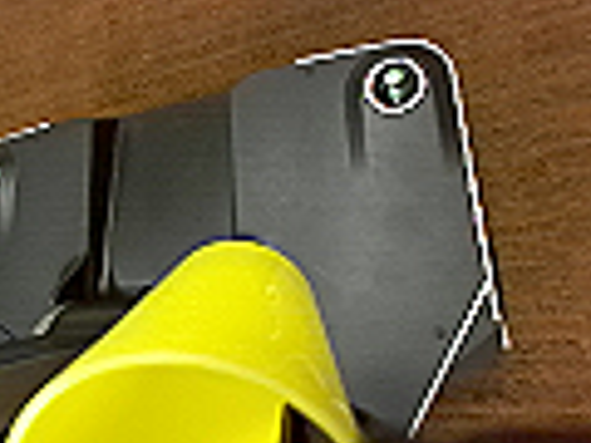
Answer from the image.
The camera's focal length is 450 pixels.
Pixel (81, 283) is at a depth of 50.4cm.
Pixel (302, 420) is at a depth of 9.3cm.
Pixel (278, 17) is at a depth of 59.0cm.
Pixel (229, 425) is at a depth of 13.3cm.
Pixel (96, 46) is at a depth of 70.8cm.
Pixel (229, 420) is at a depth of 13.3cm.
